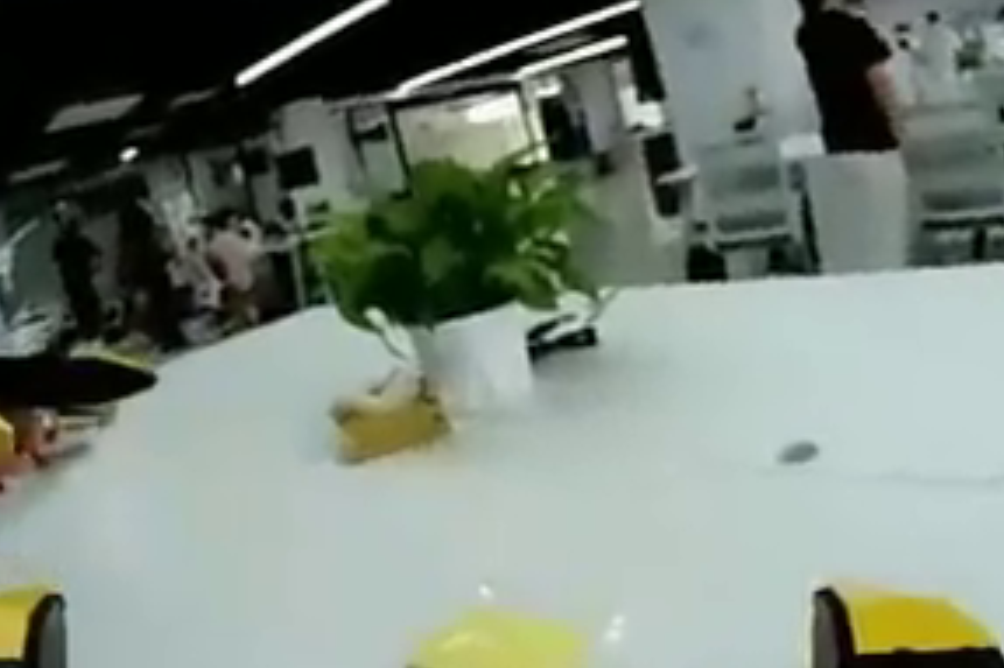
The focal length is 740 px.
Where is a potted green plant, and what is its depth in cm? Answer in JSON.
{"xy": [446, 257], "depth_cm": 82.2}
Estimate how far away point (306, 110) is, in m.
5.54
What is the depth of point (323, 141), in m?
5.57
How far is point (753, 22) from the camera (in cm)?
477.9
